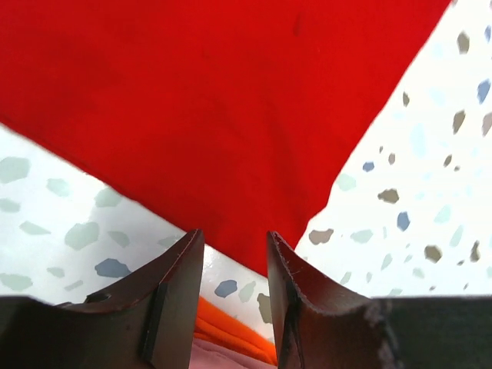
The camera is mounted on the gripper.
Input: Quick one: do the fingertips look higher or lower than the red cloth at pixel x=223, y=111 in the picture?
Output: Lower
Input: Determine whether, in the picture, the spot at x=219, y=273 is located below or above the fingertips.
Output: Below
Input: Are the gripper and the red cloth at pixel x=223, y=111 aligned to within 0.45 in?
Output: No
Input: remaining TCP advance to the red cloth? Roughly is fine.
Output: 3 in
